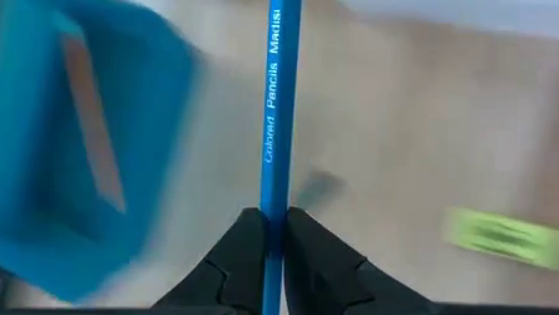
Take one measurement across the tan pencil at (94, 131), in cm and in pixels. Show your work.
Real size ≈ 14.1 cm
Edges: (70, 33), (113, 207)
Apparent size = √((113 − 70)² + (207 − 33)²) = 179 px
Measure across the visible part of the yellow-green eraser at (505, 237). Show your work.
Real size ≈ 2.2 cm
Edges: (501, 256), (510, 217)
Apparent size = √((510 − 501)² + (256 − 217)²) = 40 px
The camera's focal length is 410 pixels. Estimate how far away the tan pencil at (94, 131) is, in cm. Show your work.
Depth = focal length × real size ÷ apparent size = 410 × 14.1 ÷ 179 = 32.3 cm
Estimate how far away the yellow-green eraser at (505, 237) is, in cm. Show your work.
Depth = focal length × real size ÷ apparent size = 410 × 2.2 ÷ 40 = 22.6 cm
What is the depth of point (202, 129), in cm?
28.6
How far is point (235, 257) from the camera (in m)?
0.075
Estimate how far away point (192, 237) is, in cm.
29.1
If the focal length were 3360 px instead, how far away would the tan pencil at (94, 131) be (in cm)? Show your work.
Depth = focal length × real size ÷ apparent size = 3360 × 14.1 ÷ 179 = 264.7 cm
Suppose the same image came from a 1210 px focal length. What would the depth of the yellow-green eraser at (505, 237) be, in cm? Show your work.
Depth = focal length × real size ÷ apparent size = 1210 × 2.2 ÷ 40 = 66.5 cm
